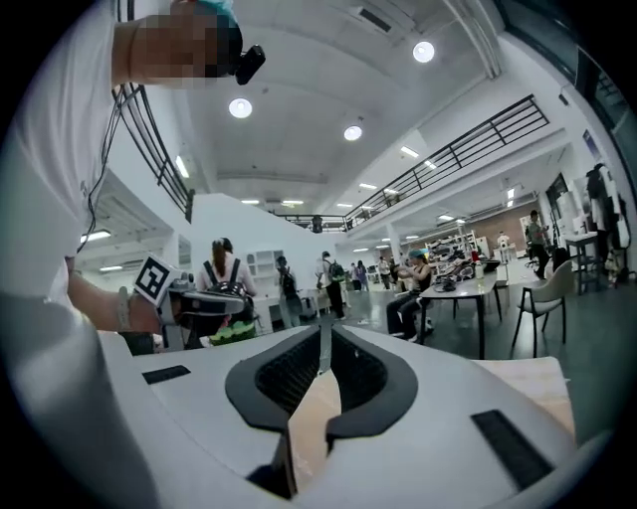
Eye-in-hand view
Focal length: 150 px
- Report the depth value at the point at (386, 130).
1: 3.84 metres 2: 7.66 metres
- 1
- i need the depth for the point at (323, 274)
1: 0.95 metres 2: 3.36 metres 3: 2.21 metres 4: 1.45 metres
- 2
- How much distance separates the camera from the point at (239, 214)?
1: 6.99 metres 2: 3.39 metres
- 2
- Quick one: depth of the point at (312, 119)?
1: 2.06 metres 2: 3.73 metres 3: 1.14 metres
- 2
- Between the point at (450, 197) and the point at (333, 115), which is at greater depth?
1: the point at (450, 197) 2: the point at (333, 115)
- 2
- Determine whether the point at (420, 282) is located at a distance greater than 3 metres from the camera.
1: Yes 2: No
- 2
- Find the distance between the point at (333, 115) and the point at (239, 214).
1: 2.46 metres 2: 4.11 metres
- 2
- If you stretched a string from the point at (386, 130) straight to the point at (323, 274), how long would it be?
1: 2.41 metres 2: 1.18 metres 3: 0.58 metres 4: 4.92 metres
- 4
